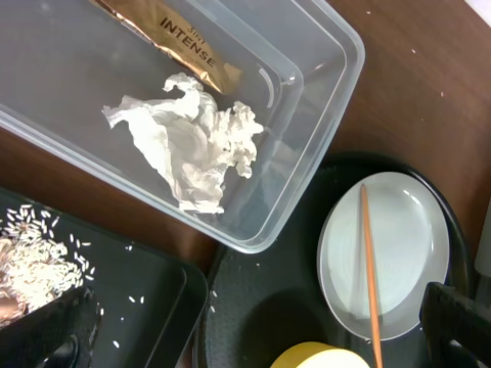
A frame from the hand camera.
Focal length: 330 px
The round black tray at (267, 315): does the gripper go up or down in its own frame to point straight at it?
down

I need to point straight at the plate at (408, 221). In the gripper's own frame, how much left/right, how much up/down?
right: 17.8 centimeters, down: 14.6 centimeters

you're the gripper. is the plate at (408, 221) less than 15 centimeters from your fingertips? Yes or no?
no

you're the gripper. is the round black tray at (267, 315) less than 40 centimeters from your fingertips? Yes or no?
yes

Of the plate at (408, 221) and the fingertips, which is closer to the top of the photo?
the plate at (408, 221)

